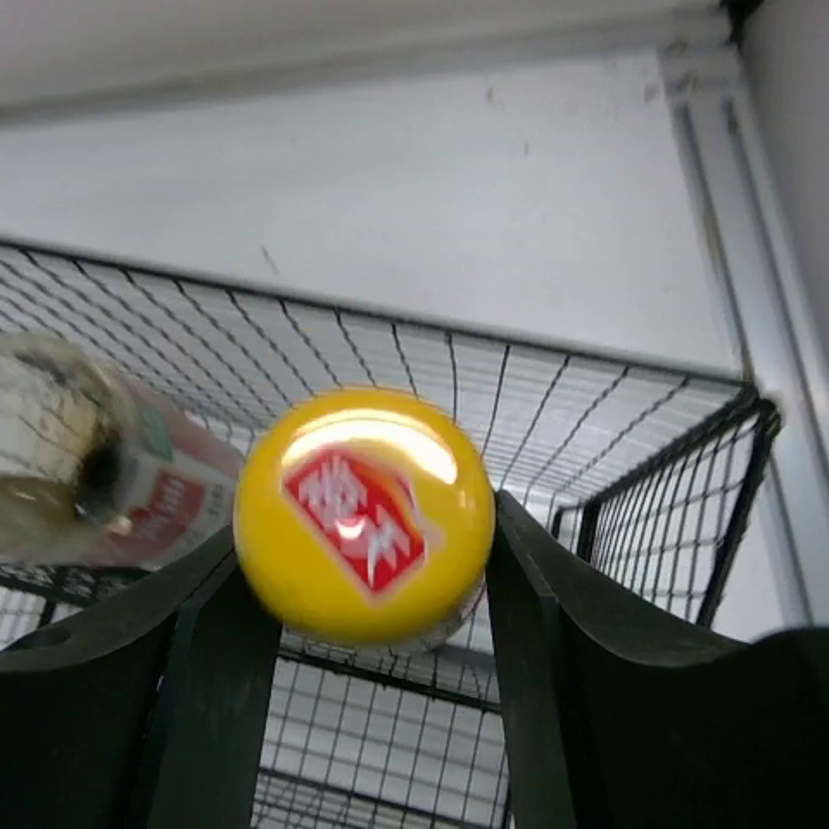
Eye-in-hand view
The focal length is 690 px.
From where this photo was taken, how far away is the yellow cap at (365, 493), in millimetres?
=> 105 mm.
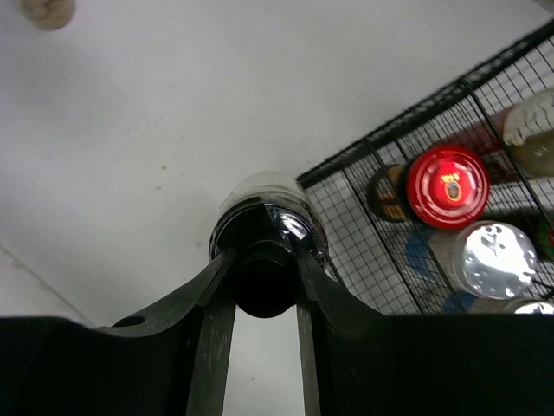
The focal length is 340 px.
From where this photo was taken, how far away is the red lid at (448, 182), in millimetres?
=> 264 mm.
